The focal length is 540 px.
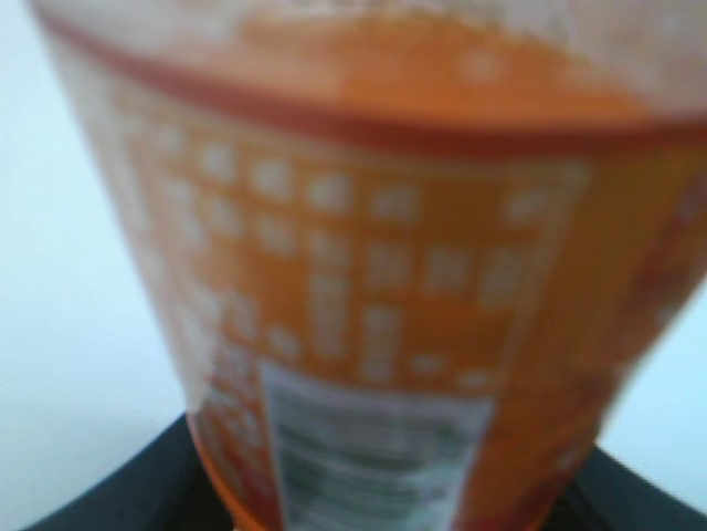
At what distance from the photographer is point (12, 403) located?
183 mm

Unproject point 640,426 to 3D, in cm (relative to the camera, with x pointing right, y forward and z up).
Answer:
(9.6, 18.4, -6.0)

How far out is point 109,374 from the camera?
196mm

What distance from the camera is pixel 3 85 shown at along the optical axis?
312 mm

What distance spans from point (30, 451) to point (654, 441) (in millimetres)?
200

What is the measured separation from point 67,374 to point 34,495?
0.044 meters

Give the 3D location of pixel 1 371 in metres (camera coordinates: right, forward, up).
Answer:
(-0.123, 0.191, -0.043)

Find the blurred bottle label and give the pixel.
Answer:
[376,277]

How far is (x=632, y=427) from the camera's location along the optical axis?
0.602 feet

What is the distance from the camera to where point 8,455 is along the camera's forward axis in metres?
0.169

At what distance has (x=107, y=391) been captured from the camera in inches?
7.53

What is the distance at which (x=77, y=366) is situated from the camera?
197 mm

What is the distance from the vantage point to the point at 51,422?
181 millimetres

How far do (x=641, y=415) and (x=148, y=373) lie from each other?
0.172 metres

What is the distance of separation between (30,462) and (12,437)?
11mm
